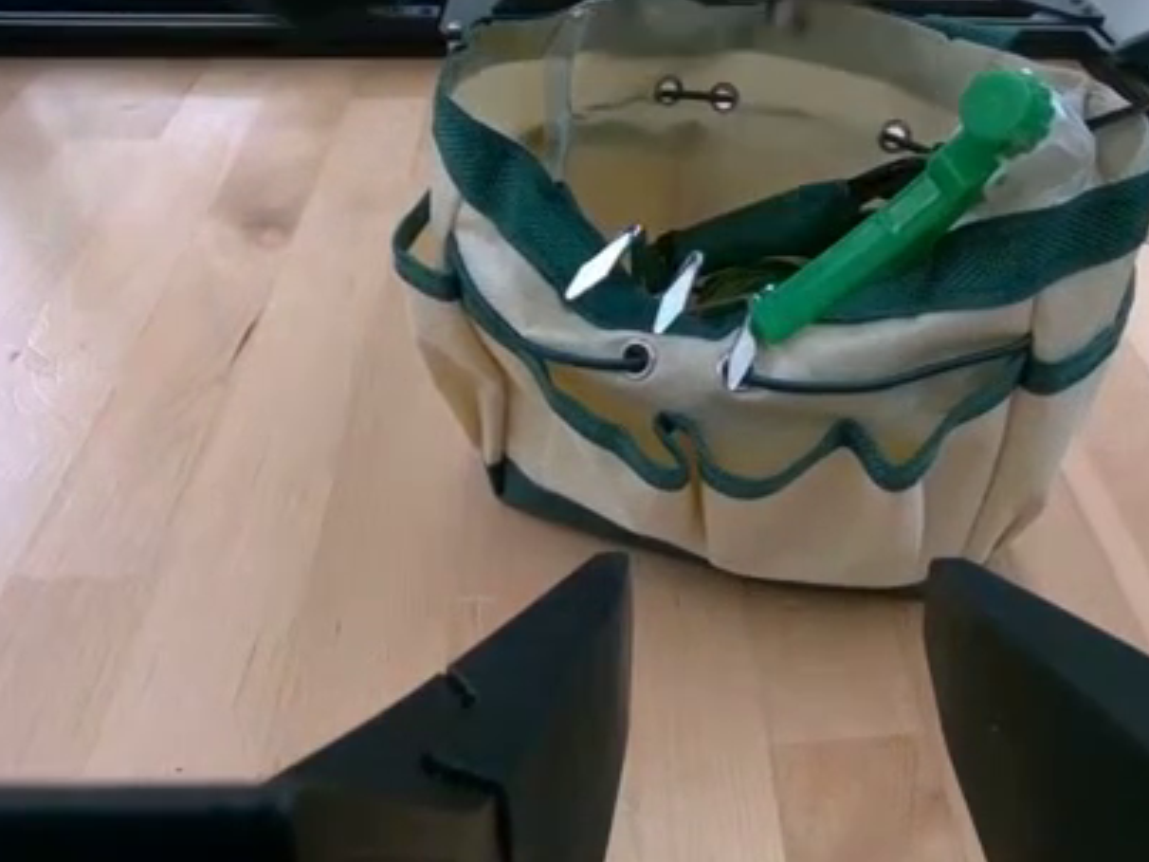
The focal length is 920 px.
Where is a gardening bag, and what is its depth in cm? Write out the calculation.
Location: (780, 362)
Endpoints: (435, 176), (1098, 371)
Apparent size = sqrt((1098 - 435)^2 + (371 - 176)^2) = 691 px
Physical size: about 17.0 cm
Depth = focal length * physical size / apparent size = 920 * 17.0 / 691 = 22.6 cm
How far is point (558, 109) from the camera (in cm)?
23.5
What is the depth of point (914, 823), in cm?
24.6
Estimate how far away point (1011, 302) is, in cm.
20.9
